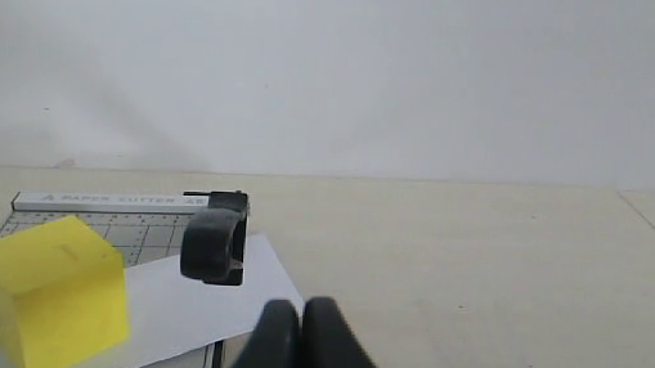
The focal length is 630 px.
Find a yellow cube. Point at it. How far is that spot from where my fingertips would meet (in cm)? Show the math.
Where the fingertips would meet: pixel (301, 341), depth: about 12.0 cm
Yellow cube: pixel (53, 278), depth: about 33.7 cm
Forward = object depth - fingertip depth = 33.7 - 12.0 = 21.7 cm
Right of the fingertips: about -13.2 cm
Down from the fingertips: about 2.4 cm
Distance = sqrt(forward^2 + right^2 + down^2) = sqrt(21.7^2 + (-13.2)^2 + 2.4^2) = 25.5 cm
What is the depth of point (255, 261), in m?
0.527
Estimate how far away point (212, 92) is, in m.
0.627
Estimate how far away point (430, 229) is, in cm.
58.9
